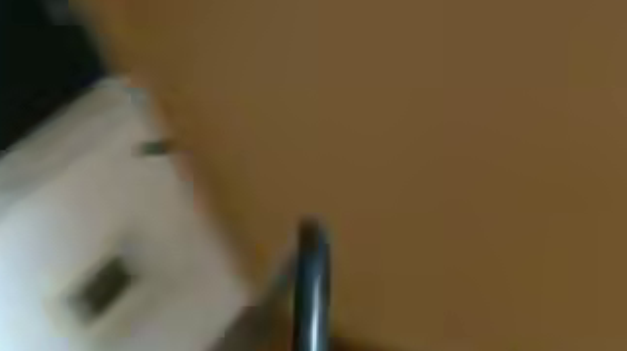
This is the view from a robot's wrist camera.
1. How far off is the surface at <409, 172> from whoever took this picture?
57.7 cm
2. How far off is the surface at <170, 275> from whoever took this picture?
83.4 cm
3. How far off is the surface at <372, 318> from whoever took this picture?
77.4 cm
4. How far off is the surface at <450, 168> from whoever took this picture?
54.5 cm
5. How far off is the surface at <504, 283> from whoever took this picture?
59.4 cm
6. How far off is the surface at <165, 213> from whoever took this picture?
80.7 cm
